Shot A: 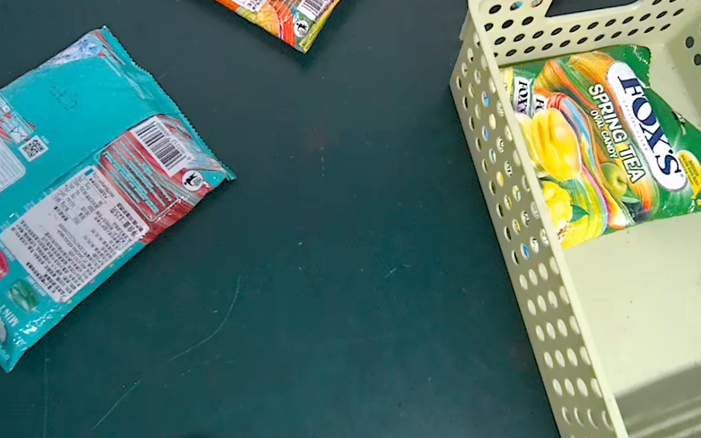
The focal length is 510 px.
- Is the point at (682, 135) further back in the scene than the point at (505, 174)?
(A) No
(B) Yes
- B
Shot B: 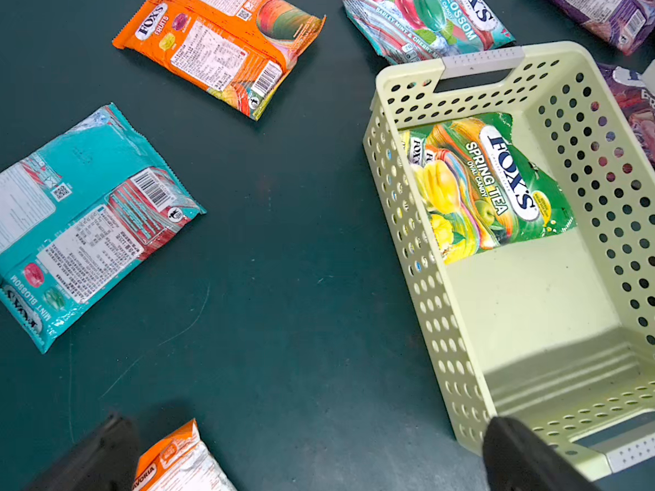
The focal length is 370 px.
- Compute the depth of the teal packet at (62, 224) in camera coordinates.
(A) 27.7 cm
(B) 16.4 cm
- A
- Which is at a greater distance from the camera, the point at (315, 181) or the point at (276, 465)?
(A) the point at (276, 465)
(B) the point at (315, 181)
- B
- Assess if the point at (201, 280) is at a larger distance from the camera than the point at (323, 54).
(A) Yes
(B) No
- B
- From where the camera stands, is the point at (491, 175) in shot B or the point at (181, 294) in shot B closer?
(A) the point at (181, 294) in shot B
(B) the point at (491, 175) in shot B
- A
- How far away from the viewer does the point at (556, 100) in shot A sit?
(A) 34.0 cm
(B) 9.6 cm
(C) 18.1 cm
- A
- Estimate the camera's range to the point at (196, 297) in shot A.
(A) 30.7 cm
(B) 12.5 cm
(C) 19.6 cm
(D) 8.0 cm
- A
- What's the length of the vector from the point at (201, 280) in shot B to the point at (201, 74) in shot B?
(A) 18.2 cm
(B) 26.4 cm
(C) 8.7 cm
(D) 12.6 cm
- A
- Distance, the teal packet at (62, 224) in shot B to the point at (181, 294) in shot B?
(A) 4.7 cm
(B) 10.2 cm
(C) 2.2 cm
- B
